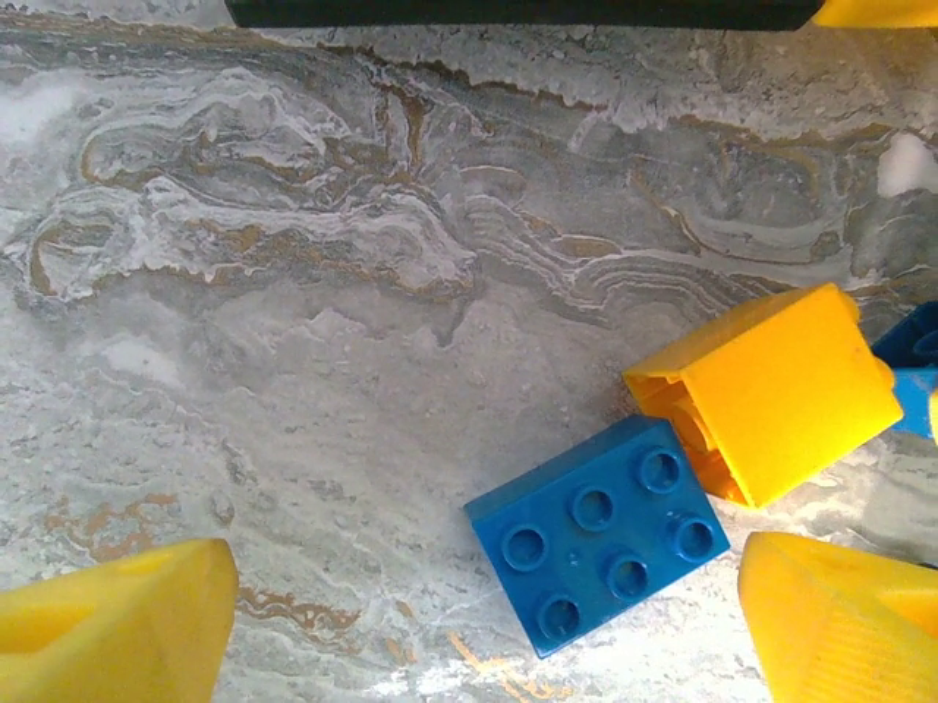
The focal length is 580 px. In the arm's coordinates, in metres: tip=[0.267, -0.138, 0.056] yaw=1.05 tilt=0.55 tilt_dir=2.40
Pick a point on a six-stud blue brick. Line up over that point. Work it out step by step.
Six-stud blue brick: pixel (598, 530)
Where the gripper would land: (466, 533)
Gap right in the picture ≈ 0.028 m
Gap up in the picture ≈ 0.000 m
Picture right, in the arm's axes = (cos(yaw), sin(yaw)) = (cos(1.05), sin(1.05)) = (0.498, 0.867)
Picture up, in the arm's axes = (-sin(yaw), cos(yaw)) = (-0.867, 0.498)
Move = gap right * picture right + gap up * picture up = 0.028 * (0.498, 0.867) + 0.000 * (-0.867, 0.498) = (0.014, 0.024) m
Goal = tip + move = (0.267, -0.138) + (0.014, 0.024) = (0.281, -0.114) m
Length of the move = sqrt(0.014^2 + 0.024^2) = 0.028 m
Lined up before moving (within 0.02 m)? 0.028 >= 0.02, so no
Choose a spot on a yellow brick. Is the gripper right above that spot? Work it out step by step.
Yellow brick: pixel (762, 390)
Where the gripper would land: (466, 533)
Gap right in the picture ≈ 0.057 m
Gap up in the picture ≈ 0.029 m
Picture right, in the arm's axes = (cos(yaw), sin(yaw)) = (cos(1.05), sin(1.05)) = (0.498, 0.867)
Picture up, in the arm's axes = (-sin(yaw), cos(yaw)) = (-0.867, 0.498)
Move = gap right * picture right + gap up * picture up = 0.057 * (0.498, 0.867) + 0.029 * (-0.867, 0.498) = (0.003, 0.064) m
Goal = tip + move = (0.267, -0.138) + (0.003, 0.064) = (0.270, -0.074) m
Length of the move = sqrt(0.003^2 + 0.064^2) = 0.064 m
Lined up (within 0.02 m)? 0.064 >= 0.02, so no
